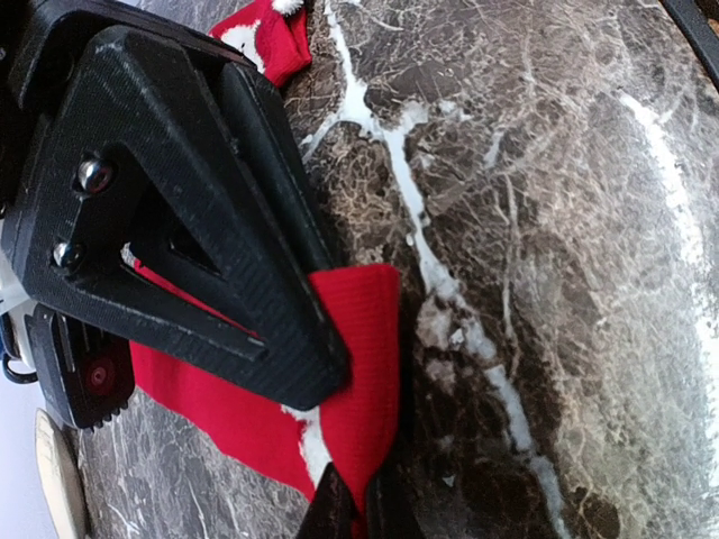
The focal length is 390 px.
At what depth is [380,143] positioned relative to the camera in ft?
0.41

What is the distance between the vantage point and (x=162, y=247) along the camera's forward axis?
97mm

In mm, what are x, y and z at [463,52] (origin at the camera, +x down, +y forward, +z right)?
(-71, 108, 37)

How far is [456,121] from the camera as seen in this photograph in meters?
0.11

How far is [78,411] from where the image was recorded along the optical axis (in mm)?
104

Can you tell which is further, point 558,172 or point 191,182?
point 558,172

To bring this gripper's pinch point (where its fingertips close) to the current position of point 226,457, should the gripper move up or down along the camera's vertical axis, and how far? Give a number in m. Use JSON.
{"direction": "down", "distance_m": 0.032}

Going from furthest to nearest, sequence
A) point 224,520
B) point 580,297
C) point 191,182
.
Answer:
1. point 224,520
2. point 580,297
3. point 191,182

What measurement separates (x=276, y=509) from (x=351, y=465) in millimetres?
82

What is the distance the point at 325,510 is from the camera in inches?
2.53

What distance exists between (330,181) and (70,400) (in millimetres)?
119

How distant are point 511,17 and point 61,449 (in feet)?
1.61

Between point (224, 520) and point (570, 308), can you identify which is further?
point (224, 520)

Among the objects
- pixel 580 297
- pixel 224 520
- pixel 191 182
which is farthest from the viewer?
pixel 224 520

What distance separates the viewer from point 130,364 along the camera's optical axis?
0.423 ft

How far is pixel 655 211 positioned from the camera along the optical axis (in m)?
0.07

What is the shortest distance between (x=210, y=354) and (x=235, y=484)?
108 millimetres

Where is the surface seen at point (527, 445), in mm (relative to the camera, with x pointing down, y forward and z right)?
(45, 85, 45)

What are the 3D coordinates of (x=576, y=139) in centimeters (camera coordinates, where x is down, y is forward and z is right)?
(-3.5, 8.6, 6.0)

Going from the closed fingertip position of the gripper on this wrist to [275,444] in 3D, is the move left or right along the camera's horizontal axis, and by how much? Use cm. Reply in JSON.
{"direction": "left", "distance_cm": 2.9}

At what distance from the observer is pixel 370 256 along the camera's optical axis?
0.12 metres

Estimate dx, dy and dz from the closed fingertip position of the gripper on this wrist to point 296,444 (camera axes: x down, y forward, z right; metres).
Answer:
(0.007, 0.031, -0.021)

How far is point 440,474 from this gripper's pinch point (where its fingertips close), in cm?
2.5

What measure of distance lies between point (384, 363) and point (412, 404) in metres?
0.03

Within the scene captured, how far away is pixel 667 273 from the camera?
70 millimetres

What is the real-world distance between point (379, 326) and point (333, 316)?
0.034 feet

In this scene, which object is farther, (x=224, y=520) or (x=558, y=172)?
(x=224, y=520)
